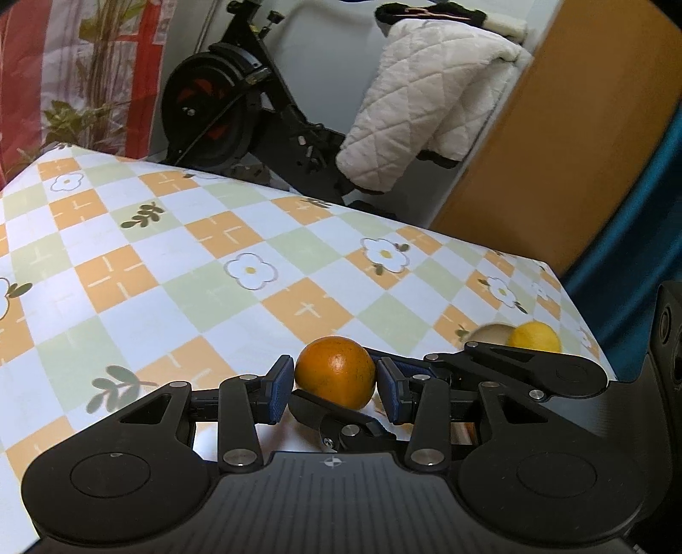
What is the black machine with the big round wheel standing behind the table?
It looks like an exercise bike.

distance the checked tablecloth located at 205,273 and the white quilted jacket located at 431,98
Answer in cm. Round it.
Roughly 60 cm.

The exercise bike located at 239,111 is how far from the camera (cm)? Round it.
I'd say 91 cm.

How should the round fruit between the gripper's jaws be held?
Gently, without squeezing too hard.

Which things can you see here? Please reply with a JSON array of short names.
["orange fruit", "yellow fruit", "pale dish", "black gripper", "checkered tablecloth", "exercise bike", "white quilted cloth item", "brown panel", "teal curtain", "red and white patterned curtain"]

